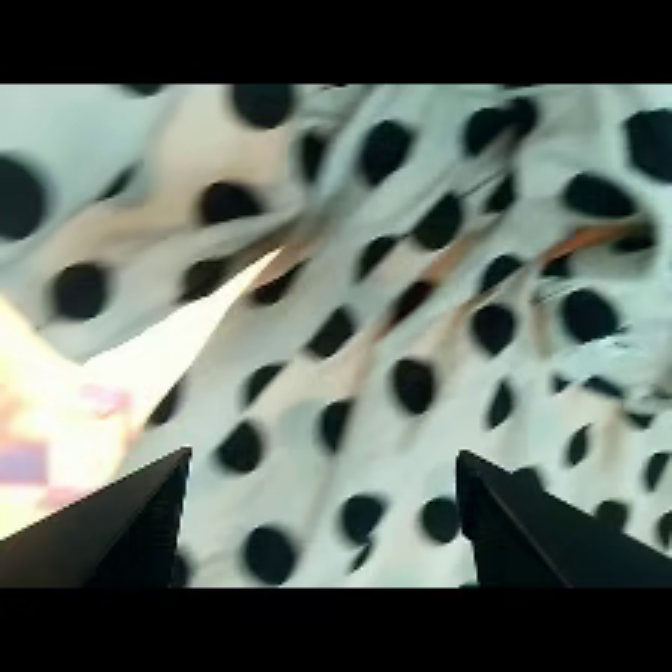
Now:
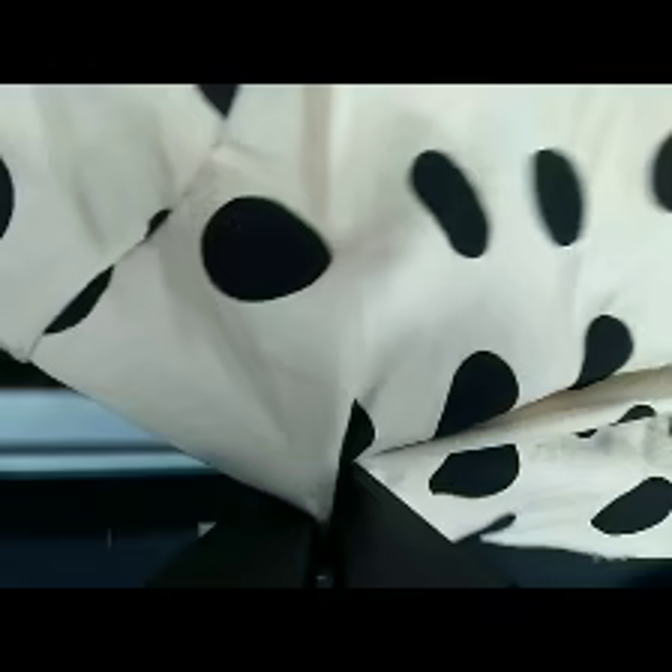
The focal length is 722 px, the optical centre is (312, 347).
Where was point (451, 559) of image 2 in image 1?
on the gripper
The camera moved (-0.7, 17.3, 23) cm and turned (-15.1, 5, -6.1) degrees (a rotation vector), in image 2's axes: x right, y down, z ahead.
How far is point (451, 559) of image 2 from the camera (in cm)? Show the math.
Same point in image 1: it moves with the camera, so can't triangulate
Depth ≈ 11.0 cm
